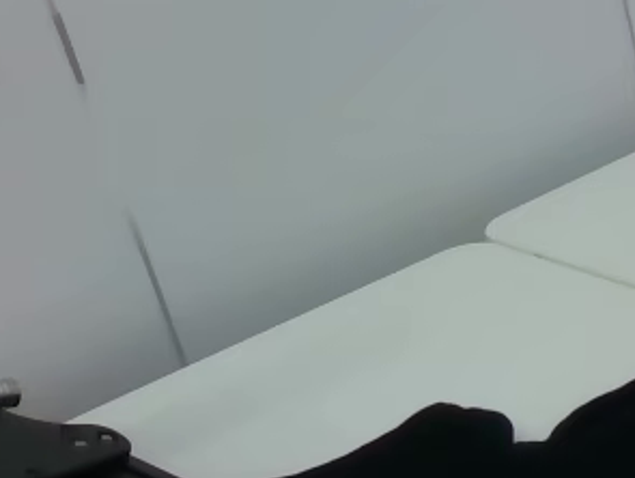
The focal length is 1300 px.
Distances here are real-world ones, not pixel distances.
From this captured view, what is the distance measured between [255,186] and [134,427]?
19.8 centimetres

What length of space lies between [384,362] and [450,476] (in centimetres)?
14.8

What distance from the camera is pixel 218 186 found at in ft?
2.774

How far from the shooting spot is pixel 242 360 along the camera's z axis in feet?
2.539

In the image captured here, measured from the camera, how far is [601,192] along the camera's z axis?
857 mm

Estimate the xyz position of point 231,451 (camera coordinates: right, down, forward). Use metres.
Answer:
(-0.044, 0.108, 0.664)

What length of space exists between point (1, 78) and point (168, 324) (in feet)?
0.631

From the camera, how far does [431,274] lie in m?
0.815

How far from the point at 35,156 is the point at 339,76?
0.667ft

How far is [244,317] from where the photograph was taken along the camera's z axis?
87.4 cm

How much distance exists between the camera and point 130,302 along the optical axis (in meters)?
0.843

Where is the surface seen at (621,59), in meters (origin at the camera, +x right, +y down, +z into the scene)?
(0.217, -0.129, 0.933)

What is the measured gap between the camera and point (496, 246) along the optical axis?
826 mm

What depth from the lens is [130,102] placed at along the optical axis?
0.812m

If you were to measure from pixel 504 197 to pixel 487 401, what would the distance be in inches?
12.44

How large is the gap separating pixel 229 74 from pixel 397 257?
178 mm

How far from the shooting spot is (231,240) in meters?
0.857

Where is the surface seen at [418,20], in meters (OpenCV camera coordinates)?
(0.068, -0.146, 0.868)
